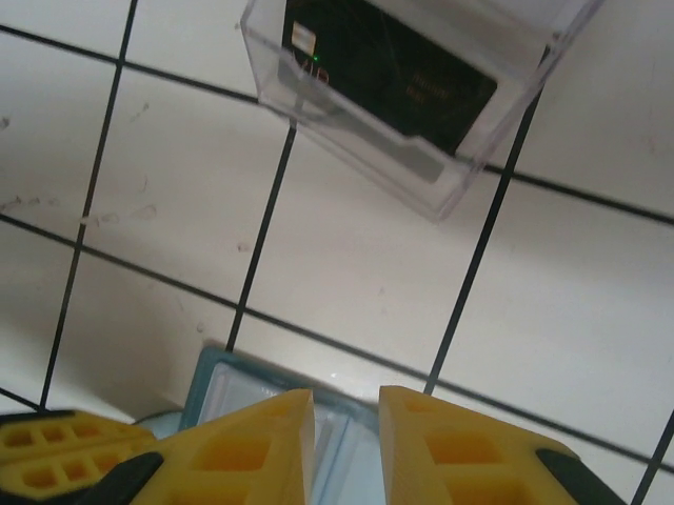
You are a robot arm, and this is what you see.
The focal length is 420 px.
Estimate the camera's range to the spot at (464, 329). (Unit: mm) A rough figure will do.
190 millimeters
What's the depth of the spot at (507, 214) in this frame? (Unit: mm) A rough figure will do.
182 millimeters
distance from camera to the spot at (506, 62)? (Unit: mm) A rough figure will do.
176 millimeters
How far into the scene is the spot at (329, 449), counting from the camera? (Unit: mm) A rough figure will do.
201 millimeters
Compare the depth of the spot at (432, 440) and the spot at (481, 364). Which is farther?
the spot at (481, 364)
